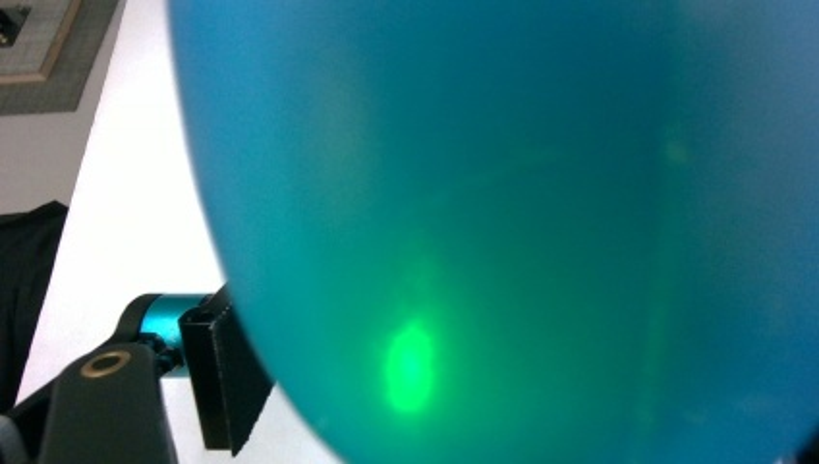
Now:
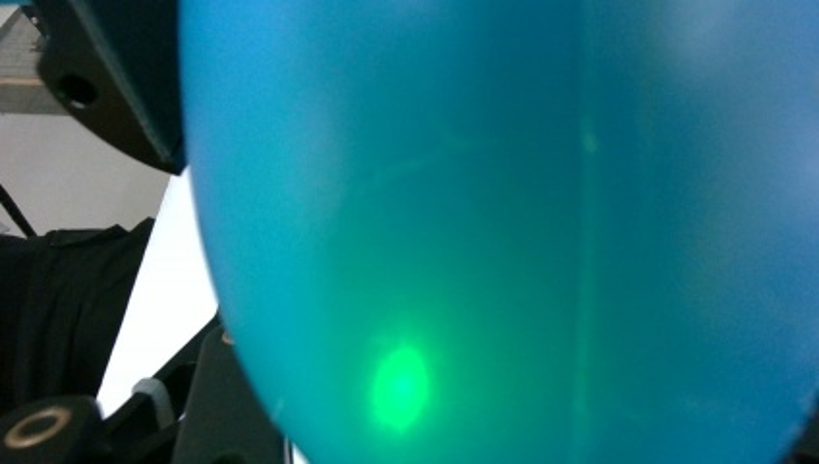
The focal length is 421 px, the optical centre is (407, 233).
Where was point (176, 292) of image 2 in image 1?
[114, 237]
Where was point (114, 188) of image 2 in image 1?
[69, 189]
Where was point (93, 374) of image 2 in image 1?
hidden
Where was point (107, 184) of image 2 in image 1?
[59, 186]
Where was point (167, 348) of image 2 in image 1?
[108, 301]
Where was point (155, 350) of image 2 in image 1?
[94, 305]
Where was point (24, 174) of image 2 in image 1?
out of view
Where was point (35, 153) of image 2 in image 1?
out of view
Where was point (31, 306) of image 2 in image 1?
out of view
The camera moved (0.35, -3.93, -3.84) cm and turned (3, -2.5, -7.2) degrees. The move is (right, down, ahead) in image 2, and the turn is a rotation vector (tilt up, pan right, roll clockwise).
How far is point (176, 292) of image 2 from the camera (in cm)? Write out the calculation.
Match in image 1: (114, 237)
Lens distortion: small
Corrected for the turn = (114, 237) rotated by (-3, 2.5, 7.2) degrees = (141, 224)
Shift in y = 224 - 292 = -68 px
Pixels from centre = 224 - 233 = -9 px
Depth = (focal length * move down - pixels from centre * move ahead) / shift = (421 * (-3.93) - (-9) * (-3.84)) / (-68) = (-1654.53 - 34.56) / (-68) = -1689.09 / (-68) = 24.8 cm
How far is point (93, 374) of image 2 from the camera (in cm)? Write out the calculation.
Match in image 1: hidden, so can't triangulate
Depth by eye: about 33.5 cm
